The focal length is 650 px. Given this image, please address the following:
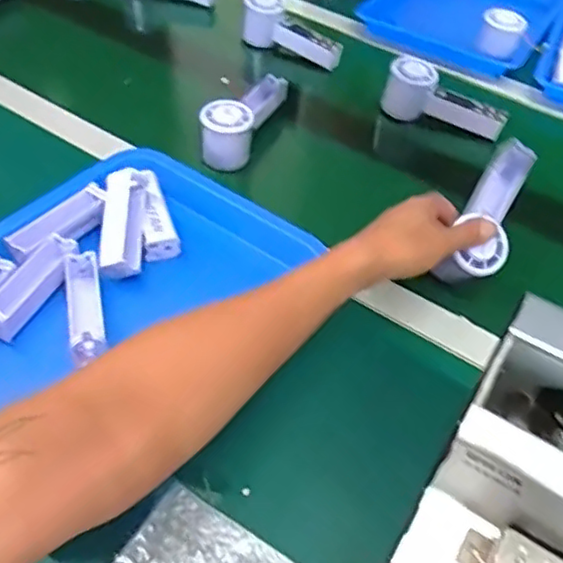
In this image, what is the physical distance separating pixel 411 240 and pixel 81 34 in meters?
0.786

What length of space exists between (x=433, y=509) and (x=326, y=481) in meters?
0.123

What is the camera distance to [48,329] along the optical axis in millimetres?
584

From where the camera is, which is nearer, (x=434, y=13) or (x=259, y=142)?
(x=259, y=142)

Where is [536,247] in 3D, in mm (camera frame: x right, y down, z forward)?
(290, -39, 739)

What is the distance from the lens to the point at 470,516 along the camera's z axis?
1.267ft

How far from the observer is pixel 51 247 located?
1.905 feet

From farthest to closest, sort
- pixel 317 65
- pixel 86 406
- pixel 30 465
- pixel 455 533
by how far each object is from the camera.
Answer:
pixel 317 65 > pixel 455 533 > pixel 86 406 > pixel 30 465

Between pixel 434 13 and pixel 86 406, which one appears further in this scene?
pixel 434 13

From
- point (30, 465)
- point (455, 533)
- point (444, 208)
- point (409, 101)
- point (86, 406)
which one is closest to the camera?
point (30, 465)

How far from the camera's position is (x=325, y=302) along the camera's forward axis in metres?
0.467

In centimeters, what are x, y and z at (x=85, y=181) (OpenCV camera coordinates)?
(-19.2, -9.8, 63.4)

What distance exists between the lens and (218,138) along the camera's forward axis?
710mm

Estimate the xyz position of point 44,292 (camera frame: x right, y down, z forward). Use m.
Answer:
(-0.205, 0.009, 0.562)

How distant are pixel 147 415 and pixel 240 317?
91 millimetres

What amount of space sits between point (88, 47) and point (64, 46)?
0.044 meters

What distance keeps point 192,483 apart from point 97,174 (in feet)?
1.060

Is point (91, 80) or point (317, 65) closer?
point (317, 65)

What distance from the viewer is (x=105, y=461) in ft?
1.093

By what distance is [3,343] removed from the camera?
1.829ft

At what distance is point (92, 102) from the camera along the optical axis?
3.854 feet

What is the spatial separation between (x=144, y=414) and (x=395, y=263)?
0.770 feet

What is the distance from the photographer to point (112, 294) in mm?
575
